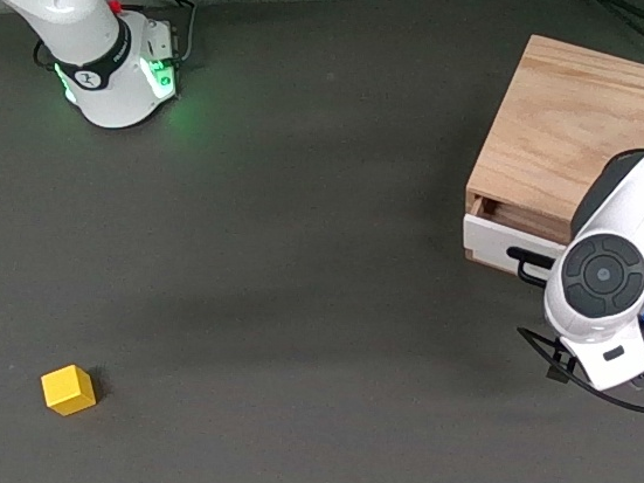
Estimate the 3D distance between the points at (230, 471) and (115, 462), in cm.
16.3
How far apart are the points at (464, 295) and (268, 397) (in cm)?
32.4
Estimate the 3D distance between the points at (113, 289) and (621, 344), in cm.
78.5
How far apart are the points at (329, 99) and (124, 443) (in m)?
0.632
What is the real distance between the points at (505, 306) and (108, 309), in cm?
59.7
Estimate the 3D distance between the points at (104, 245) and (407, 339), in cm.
50.2
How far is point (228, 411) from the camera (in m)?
1.088
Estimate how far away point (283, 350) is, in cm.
112.1
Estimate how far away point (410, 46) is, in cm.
129.0
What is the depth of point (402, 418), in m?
1.075
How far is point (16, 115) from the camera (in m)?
1.287
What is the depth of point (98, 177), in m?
1.235
